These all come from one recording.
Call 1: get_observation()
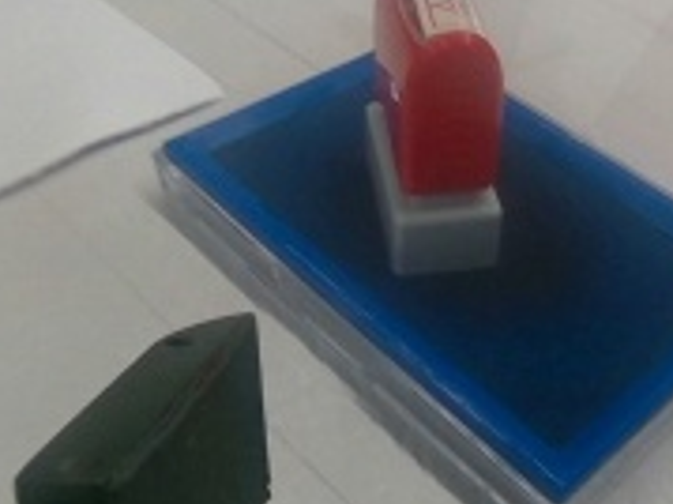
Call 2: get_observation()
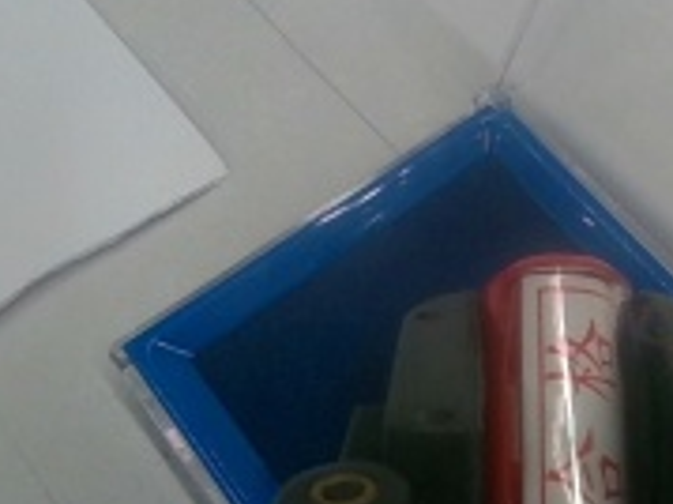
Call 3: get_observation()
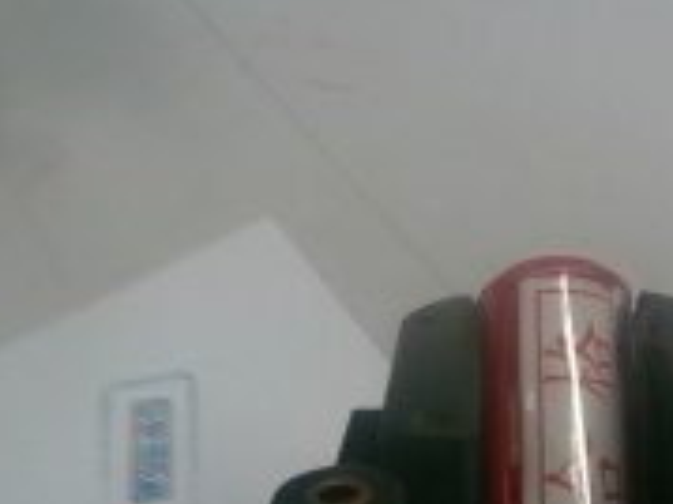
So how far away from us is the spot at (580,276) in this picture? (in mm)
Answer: ~93 millimeters
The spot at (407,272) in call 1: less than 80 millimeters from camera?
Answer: no
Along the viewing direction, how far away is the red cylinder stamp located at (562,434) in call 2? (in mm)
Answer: ~82 millimeters
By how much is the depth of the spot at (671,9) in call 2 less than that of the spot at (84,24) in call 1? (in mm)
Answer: 103 millimeters
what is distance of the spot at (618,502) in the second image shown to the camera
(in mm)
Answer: ~79 millimeters
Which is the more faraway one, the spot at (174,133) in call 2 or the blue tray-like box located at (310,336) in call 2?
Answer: the spot at (174,133) in call 2
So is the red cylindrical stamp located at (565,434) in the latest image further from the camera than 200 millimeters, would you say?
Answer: no
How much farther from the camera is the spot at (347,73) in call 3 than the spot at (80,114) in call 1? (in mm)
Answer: 60 millimeters
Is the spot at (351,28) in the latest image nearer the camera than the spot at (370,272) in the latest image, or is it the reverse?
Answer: the spot at (370,272) in the latest image
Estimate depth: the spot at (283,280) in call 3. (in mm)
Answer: ~253 millimeters
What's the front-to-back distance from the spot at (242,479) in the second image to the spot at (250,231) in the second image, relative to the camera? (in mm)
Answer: ~39 millimeters
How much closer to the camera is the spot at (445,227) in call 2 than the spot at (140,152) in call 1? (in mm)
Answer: 92 millimeters
